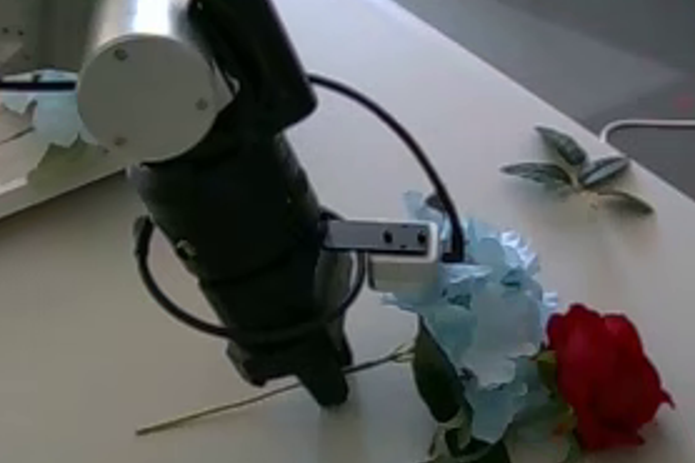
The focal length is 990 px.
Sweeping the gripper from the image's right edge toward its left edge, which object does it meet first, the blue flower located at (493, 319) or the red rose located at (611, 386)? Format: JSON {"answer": "the red rose"}
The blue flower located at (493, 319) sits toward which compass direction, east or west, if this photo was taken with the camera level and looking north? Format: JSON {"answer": "east"}
